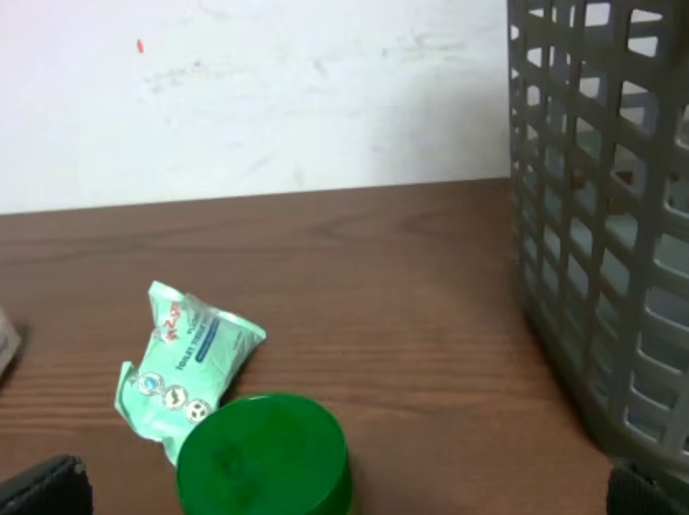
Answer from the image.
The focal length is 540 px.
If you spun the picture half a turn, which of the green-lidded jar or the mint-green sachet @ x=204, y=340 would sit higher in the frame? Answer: the green-lidded jar
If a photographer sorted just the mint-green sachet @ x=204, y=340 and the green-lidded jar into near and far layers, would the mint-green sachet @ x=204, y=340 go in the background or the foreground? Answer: the background
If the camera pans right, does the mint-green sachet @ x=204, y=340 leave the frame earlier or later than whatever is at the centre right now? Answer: earlier
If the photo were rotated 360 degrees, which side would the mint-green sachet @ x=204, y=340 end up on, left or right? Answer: left
